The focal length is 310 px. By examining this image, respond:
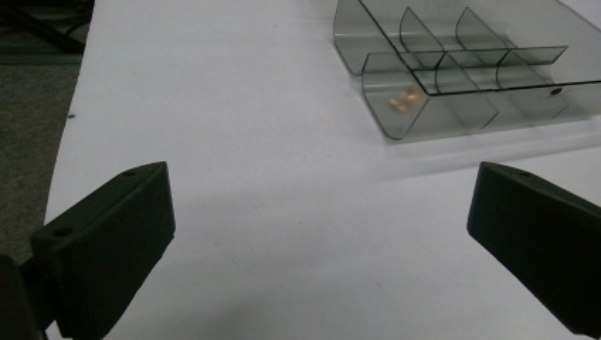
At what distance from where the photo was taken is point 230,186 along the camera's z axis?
0.521 feet

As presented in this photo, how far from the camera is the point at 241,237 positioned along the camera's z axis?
5.68 inches

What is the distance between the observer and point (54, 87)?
843 millimetres

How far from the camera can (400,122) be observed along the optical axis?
0.175m

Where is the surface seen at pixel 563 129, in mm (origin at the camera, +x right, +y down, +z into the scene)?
(194, -30, 226)

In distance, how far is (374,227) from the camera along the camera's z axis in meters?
0.158

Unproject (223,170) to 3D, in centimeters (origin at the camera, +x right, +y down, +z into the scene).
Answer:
(-4.1, 0.0, 16.3)

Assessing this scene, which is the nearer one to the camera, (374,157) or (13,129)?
(374,157)

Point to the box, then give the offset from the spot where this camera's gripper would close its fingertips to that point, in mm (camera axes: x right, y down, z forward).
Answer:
(468, 78), offset (118, -72, 122)

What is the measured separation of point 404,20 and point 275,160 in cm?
17.1

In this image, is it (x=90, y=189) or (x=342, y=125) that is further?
(x=342, y=125)

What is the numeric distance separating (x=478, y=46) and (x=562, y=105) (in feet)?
0.286

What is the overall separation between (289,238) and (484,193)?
0.286 ft

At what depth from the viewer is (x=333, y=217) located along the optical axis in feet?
0.516

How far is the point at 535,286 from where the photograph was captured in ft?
0.242

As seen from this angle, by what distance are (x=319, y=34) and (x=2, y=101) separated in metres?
0.958

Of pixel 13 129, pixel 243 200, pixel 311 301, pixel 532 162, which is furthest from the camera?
pixel 13 129

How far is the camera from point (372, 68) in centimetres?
19.5
